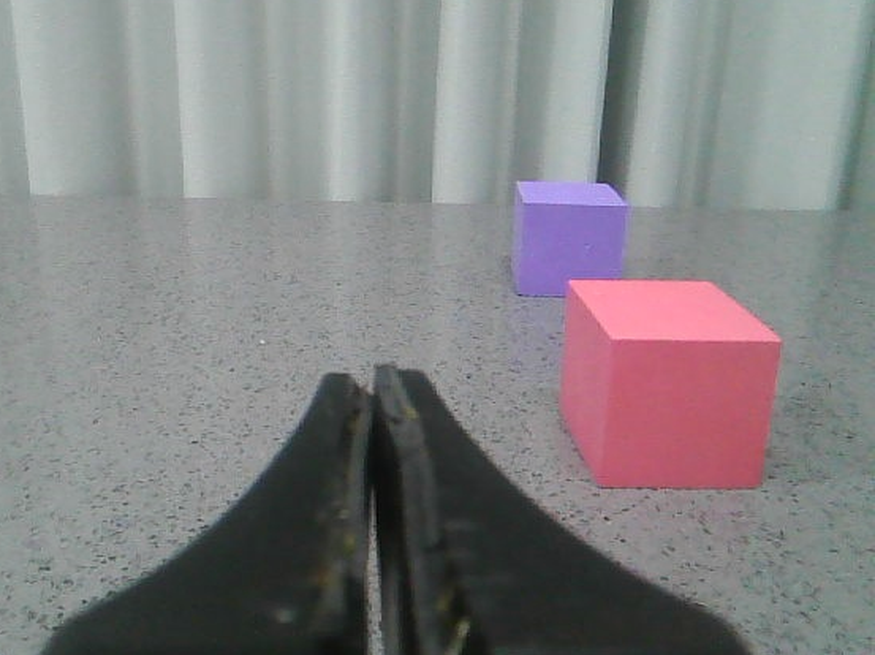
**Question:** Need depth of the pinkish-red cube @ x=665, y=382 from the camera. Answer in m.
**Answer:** Somewhere near 0.278 m.

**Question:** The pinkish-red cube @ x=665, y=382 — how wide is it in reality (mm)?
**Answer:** I'd say 84 mm.

